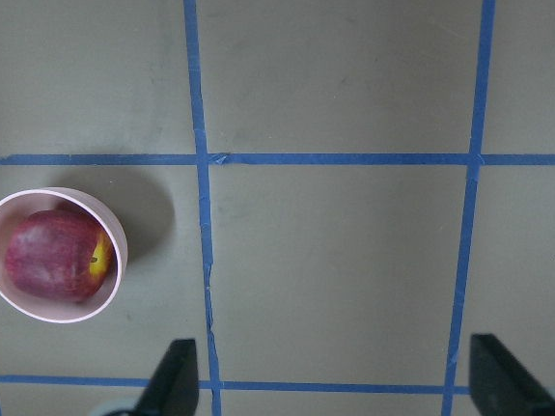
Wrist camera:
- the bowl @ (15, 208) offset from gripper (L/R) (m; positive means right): -0.25
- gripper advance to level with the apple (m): 0.19
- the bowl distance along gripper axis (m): 0.22
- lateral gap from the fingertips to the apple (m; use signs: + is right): -0.20
